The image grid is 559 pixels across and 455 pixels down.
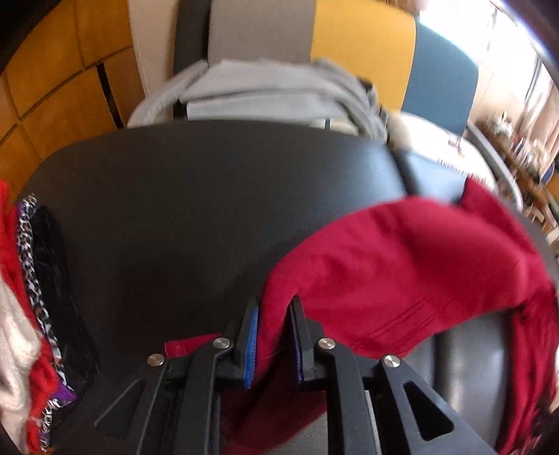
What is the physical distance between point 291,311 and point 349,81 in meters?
0.700

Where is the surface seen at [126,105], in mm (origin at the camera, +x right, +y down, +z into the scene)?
(-746, -695, 725)

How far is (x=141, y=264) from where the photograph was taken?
16.8 centimetres

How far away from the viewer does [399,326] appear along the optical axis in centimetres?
12.8

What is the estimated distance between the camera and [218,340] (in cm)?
7.8

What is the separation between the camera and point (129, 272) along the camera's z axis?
16.3 cm

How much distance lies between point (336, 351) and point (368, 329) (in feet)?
0.240

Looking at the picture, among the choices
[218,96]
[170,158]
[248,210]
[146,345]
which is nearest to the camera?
[146,345]

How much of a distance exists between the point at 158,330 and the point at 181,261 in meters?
0.062

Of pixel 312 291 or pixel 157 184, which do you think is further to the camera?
pixel 157 184

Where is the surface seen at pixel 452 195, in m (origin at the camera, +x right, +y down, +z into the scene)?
(0.279, -0.075, 0.244)

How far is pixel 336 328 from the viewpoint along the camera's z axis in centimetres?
12.9

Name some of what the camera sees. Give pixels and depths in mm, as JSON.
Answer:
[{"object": "table", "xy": [196, 195], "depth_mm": 210}, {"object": "sleeve", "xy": [401, 273], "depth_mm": 153}]

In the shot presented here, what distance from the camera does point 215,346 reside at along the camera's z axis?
0.074m

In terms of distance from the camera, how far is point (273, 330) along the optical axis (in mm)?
105

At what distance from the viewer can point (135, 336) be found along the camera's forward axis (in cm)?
13.6

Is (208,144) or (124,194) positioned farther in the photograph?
(208,144)

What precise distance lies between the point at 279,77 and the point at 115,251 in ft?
1.875
